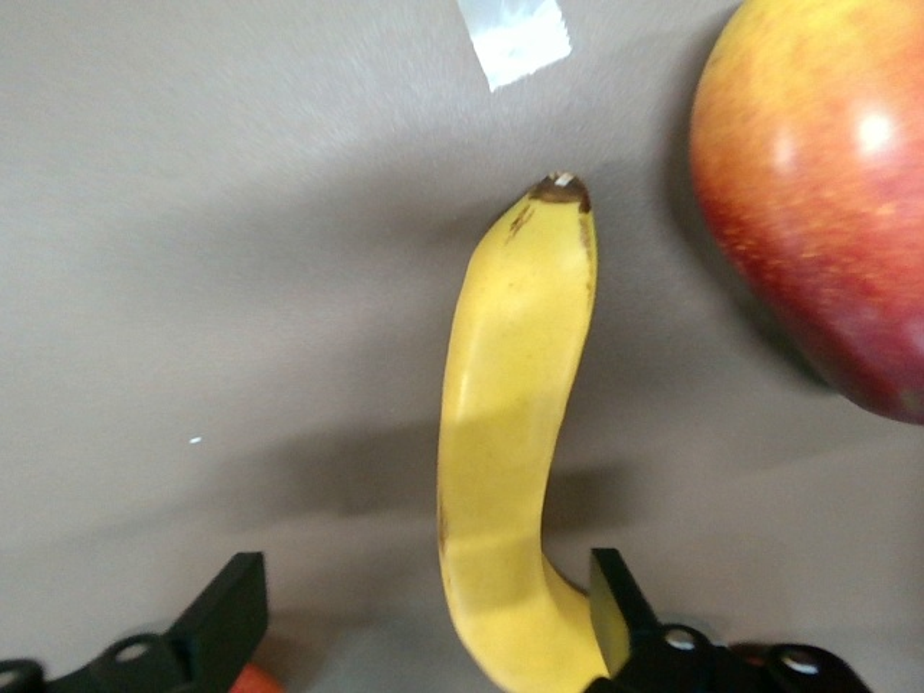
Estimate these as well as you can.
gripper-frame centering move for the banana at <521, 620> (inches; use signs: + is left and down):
-1.1, 0.8
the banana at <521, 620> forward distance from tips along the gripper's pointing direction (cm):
0.7
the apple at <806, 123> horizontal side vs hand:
right
